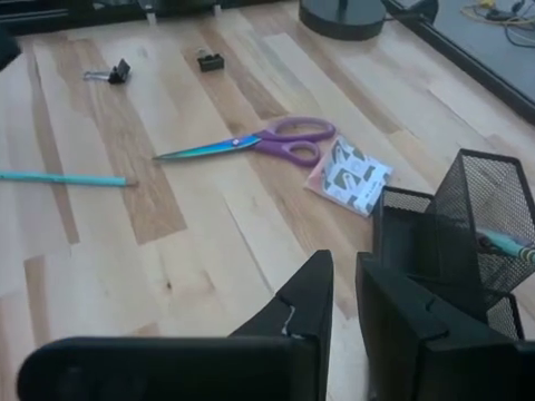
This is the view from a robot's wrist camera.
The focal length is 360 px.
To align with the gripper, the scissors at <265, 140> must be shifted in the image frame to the right.
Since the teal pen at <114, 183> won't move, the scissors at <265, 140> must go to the left in the image to meet it.
